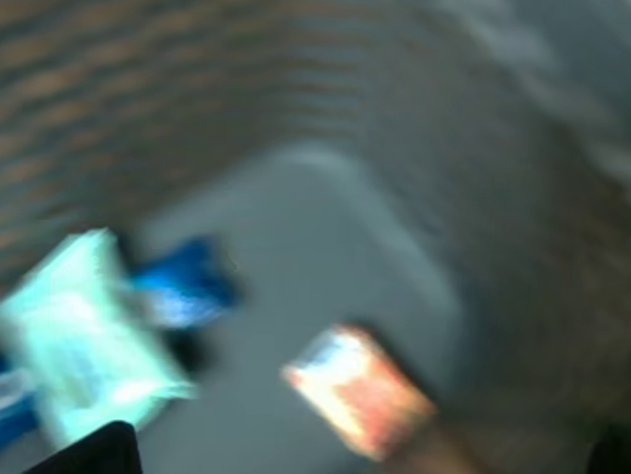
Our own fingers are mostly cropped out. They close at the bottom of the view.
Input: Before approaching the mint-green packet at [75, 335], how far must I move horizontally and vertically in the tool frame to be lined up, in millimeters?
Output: left 175 millimeters and down 124 millimeters
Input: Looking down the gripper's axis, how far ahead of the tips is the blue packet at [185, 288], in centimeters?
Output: 25.7 centimeters
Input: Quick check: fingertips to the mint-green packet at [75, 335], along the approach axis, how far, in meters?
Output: 0.218 meters
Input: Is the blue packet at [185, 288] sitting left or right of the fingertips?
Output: left
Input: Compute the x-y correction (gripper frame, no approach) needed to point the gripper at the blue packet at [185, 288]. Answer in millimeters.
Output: left 116 millimeters and down 112 millimeters
